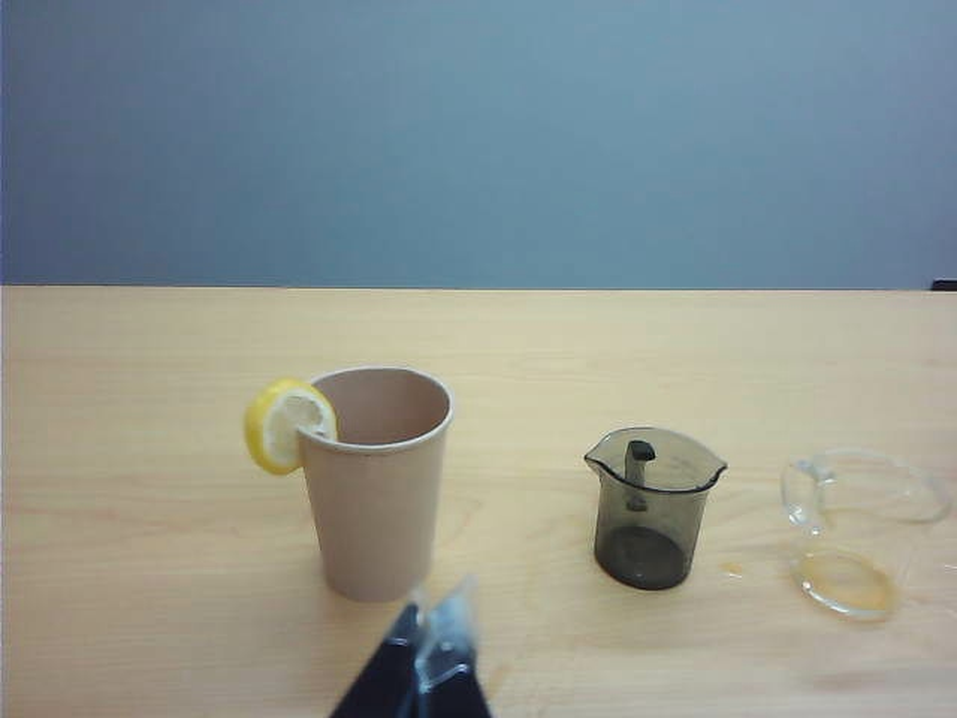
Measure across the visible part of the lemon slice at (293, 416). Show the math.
Physical span: about 4.0 cm
Endpoints: (250, 455), (321, 393)
Span in pixels = sqrt((321 - 250)^2 + (455 - 393)^2) = 94 px
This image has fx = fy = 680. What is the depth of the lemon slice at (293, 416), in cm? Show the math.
Depth = focal length * physical span / span in pixels = 680 * 4.0 / 94 = 28.9 cm
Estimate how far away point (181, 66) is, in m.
1.459
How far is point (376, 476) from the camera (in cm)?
28.1
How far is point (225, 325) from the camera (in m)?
0.618
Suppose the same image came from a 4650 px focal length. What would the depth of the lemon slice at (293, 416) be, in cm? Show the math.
Depth = focal length * physical span / span in pixels = 4650 * 4.0 / 94 = 197.9 cm
